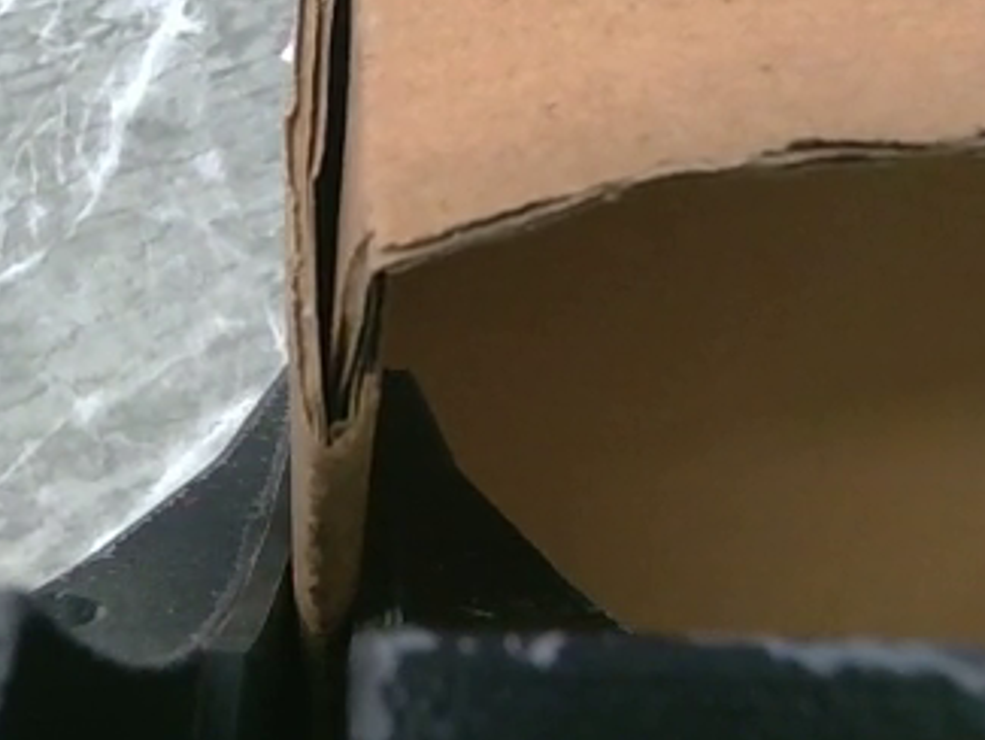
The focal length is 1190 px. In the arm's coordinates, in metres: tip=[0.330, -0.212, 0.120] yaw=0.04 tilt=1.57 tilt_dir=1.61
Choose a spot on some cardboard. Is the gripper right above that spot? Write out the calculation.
Cardboard: at (765, 74)
Going straight down, the gripper lands at: (355, 397)
Gap right in the picture ~ 0.029 m
Gap up in the picture ~ -0.019 m (measured in the arm's xy plane; from this camera angle, the point appears above the landing spot)
Picture right, in the arm's axes = (cos(yaw), sin(yaw)) = (cos(0.04), sin(0.04)) = (0.999, 0.040)
Picture up, in the arm's axes = (-sin(yaw), cos(yaw)) = (-0.040, 0.999)
Move = gap right * picture right + gap up * picture up = 0.029 * (0.999, 0.040) + (-0.019) * (-0.040, 0.999) = (0.030, -0.018) m
Target = tip + move = (0.330, -0.212) + (0.030, -0.018) = (0.360, -0.230) m
Length of the move = sqrt(0.030**2 + (-0.018)**2) = 0.035 m
Lined up (within 0.02 m)? 0.035 >= 0.02, so no
